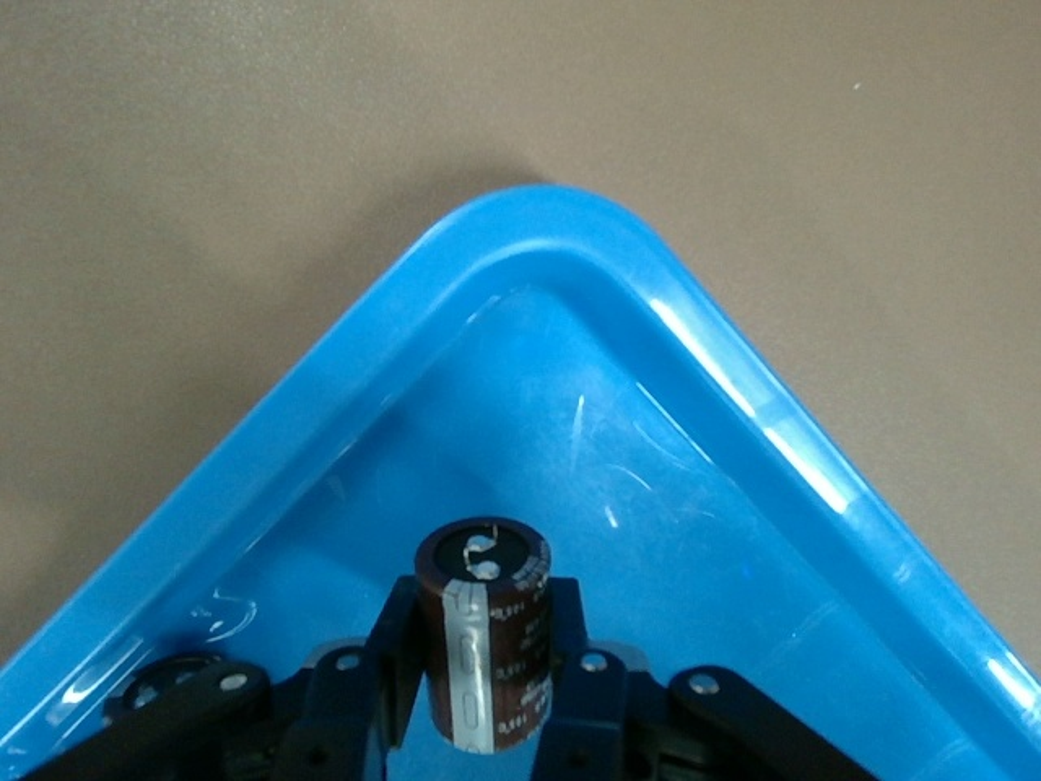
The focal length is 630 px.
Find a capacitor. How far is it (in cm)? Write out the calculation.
Position in the image: (482, 568)
Opposite edges: (429, 636), (548, 634)
Apparent size = √((548 - 429)² + (636 - 634)²) = 119 px
Real size ≈ 2.5 cm
Distance from the camera = focal length × real size / apparent size = 630 × 2.5 / 119 = 13.2 cm
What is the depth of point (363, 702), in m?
0.102
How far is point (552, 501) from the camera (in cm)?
17.9
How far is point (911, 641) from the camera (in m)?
0.181
